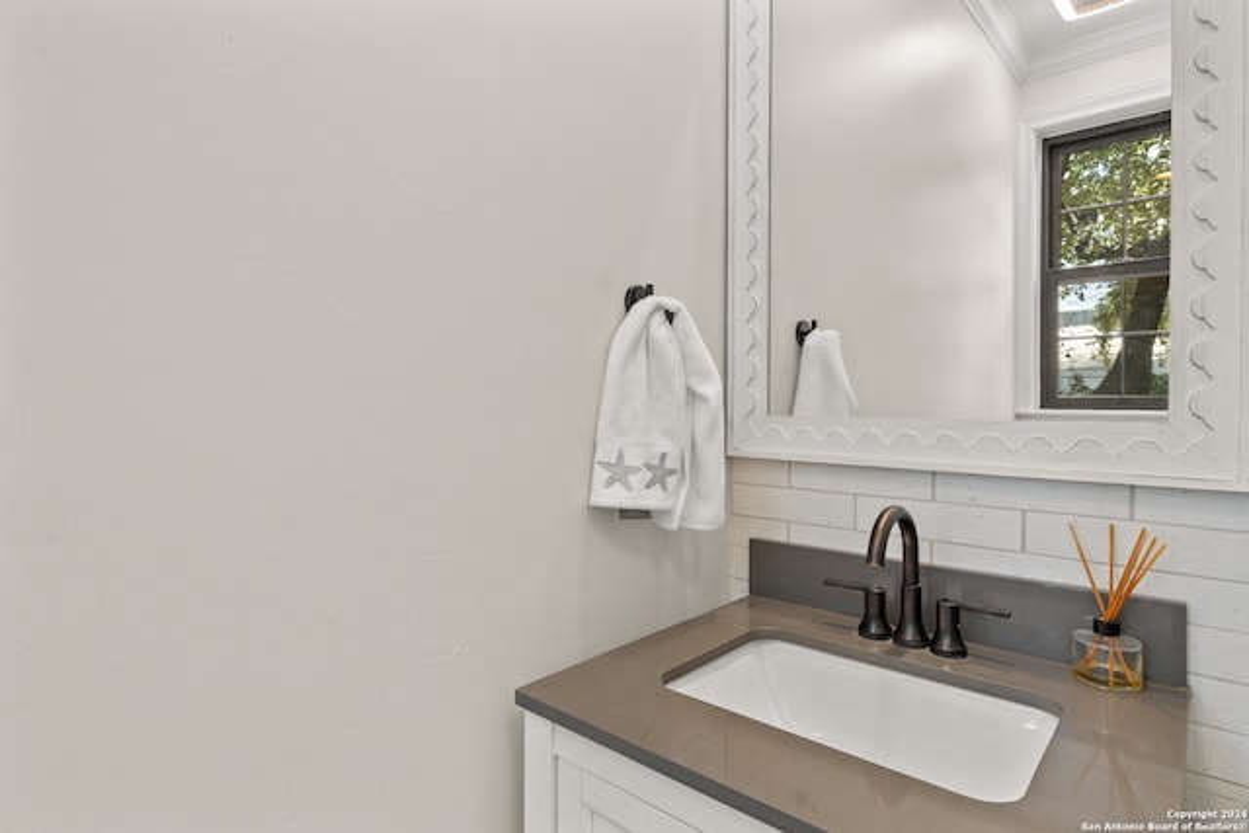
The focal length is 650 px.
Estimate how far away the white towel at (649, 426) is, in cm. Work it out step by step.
Edge pixels: (670, 297), (658, 525)
True size ≈ 35.9 cm
Size in pixels = √((670 − 658)² + (525 − 297)²) = 228 px
Distance = focal length × true size / size in pixels = 650 × 35.9 / 228 = 102.3 cm
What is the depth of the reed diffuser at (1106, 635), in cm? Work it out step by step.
Edge pixels: (1113, 524), (1109, 690)
True size ≈ 22.1 cm
Size in pixels = √((1113 − 1109)² + (690 − 524)²) = 166 px
Distance = focal length × true size / size in pixels = 650 × 22.1 / 166 = 86.5 cm
